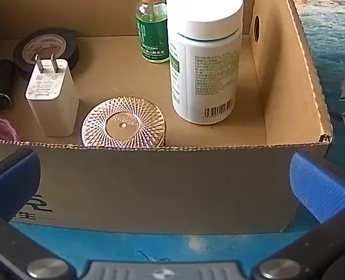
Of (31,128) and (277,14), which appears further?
(31,128)

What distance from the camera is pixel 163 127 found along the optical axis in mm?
273

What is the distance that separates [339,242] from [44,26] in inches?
15.11

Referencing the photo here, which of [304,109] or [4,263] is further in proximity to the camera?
[304,109]

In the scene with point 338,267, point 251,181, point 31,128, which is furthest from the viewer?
point 31,128

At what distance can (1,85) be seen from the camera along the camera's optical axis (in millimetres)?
347

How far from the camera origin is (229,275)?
6.0 centimetres

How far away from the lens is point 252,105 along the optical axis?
33.0 cm

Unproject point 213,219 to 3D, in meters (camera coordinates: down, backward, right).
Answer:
(0.050, -0.244, 0.025)

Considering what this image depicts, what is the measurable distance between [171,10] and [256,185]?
12.7cm

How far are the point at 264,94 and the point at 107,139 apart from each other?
13.3 centimetres

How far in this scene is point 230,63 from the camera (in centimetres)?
27.0

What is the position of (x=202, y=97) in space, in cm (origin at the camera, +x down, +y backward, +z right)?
(-3.1, -29.0, 2.2)

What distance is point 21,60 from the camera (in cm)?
36.0

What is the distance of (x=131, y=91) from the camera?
34.9 centimetres

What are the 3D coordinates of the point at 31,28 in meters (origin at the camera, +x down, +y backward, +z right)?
(-0.114, -0.388, -0.150)

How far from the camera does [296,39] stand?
219 millimetres

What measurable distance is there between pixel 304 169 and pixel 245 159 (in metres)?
0.066

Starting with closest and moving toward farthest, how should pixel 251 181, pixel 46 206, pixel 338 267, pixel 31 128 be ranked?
pixel 338 267, pixel 251 181, pixel 46 206, pixel 31 128

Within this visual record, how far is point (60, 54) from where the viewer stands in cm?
36.3

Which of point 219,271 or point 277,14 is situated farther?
point 277,14

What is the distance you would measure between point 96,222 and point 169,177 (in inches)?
3.37

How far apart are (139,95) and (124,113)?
0.228 ft
